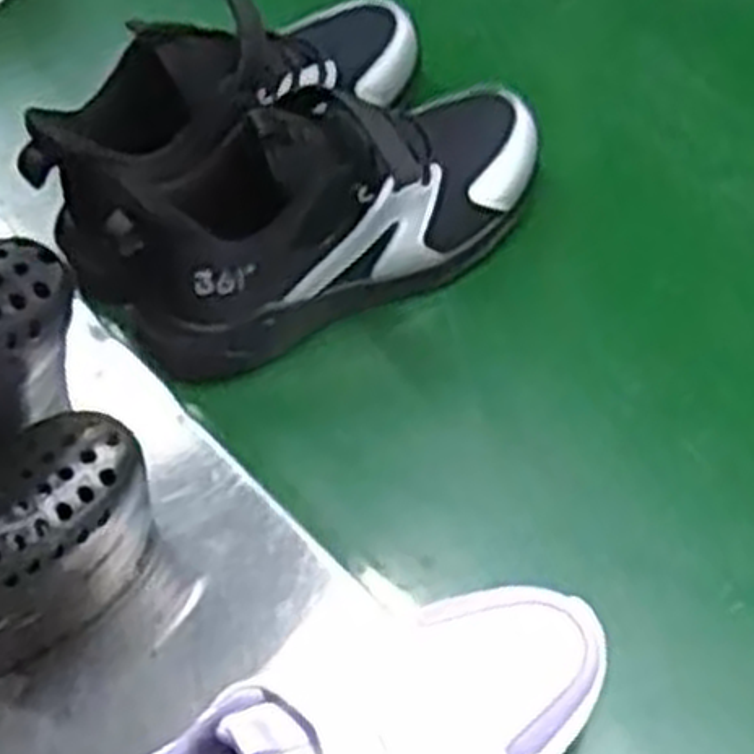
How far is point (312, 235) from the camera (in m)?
0.65
